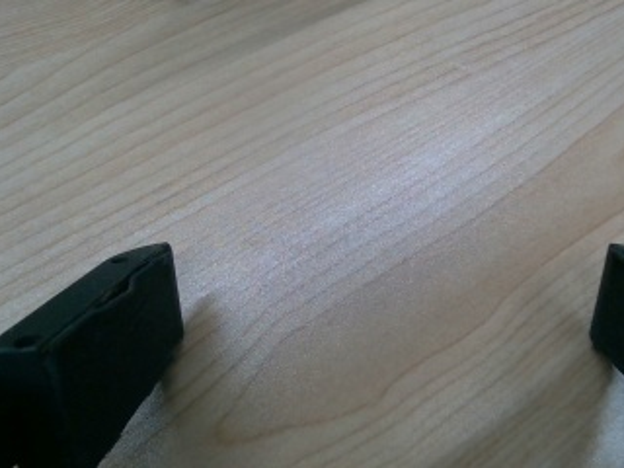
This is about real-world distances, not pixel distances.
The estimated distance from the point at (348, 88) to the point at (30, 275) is 9.9 centimeters.
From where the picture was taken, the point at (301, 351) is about 9.5 centimeters away.
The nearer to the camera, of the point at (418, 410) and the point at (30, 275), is the point at (418, 410).
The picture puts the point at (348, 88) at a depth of 12.9 centimeters.
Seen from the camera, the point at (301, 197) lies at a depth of 11.3 centimeters.
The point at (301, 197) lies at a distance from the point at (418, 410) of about 5.9 centimeters.
